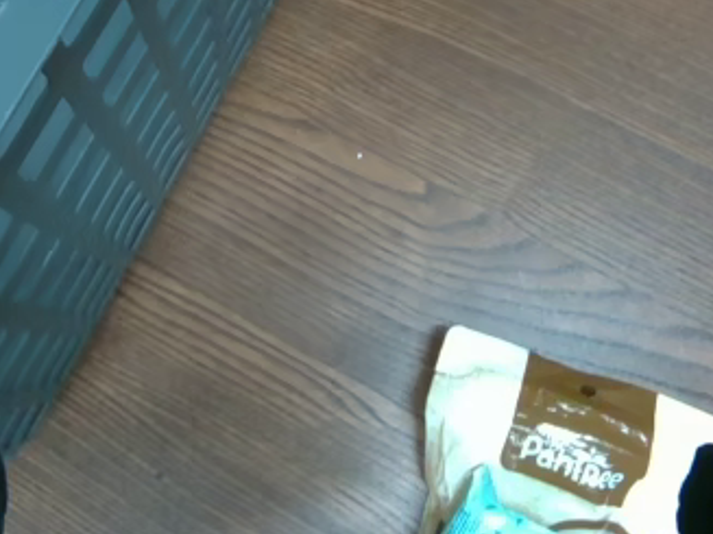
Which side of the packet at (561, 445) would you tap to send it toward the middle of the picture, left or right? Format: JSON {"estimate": "right"}
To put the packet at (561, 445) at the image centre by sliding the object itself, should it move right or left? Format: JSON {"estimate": "left"}
